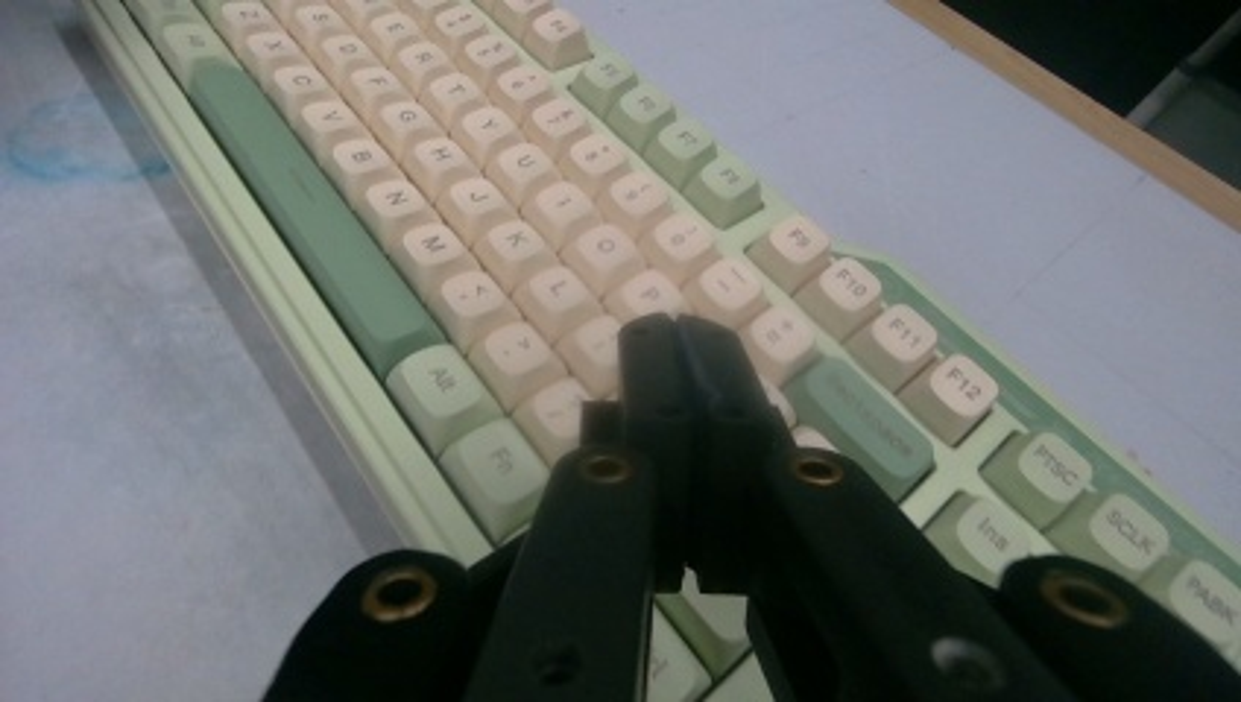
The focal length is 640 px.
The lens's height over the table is 6.0 inches.
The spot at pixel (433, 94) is 1.2 inches above the table.
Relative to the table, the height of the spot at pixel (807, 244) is 1.5 inches.
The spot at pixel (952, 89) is 0.0 inches above the table.
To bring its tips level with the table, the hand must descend 2.4 inches.
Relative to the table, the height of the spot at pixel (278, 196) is 1.1 inches.
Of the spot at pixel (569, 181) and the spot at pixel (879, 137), the spot at pixel (879, 137) is lower.
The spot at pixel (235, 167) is 0.8 inches above the table.
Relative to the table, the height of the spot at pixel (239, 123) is 1.1 inches.
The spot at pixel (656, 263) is 1.1 inches above the table.
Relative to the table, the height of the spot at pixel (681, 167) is 1.4 inches.
